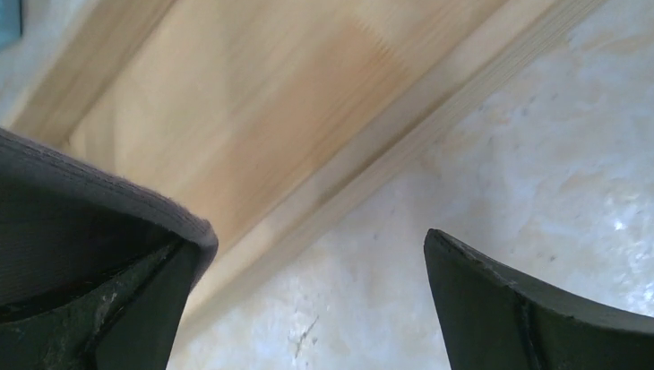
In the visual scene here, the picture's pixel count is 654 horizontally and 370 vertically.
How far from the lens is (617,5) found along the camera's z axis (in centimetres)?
18.9

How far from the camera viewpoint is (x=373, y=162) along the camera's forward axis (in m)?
0.235

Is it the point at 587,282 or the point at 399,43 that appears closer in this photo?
the point at 587,282

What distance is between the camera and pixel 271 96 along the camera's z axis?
0.870ft

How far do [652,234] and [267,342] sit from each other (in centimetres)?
22.0

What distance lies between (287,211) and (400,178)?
78mm

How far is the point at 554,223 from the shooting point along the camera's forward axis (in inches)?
7.64

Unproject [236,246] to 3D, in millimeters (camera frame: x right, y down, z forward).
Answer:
(-64, 43, 271)

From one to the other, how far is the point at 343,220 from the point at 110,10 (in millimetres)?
257

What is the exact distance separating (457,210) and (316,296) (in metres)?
0.100

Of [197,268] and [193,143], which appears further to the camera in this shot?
[193,143]

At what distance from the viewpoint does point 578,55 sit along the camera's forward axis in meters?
0.194

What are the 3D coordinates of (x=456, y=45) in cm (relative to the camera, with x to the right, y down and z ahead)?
(7.3, -7.9, 21.9)

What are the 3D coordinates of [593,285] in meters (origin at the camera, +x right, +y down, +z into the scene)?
(0.128, 0.048, 0.186)

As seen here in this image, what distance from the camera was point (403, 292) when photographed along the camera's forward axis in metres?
0.221

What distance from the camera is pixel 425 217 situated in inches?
8.64

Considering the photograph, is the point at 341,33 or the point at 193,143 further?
the point at 193,143

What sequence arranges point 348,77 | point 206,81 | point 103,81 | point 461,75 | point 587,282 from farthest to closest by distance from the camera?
point 103,81 → point 206,81 → point 348,77 → point 461,75 → point 587,282

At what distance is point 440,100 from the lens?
8.70 inches

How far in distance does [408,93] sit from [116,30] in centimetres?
25.8

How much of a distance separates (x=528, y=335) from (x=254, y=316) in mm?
212

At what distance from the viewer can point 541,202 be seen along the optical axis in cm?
19.7

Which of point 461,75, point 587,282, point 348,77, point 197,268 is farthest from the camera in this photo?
point 348,77
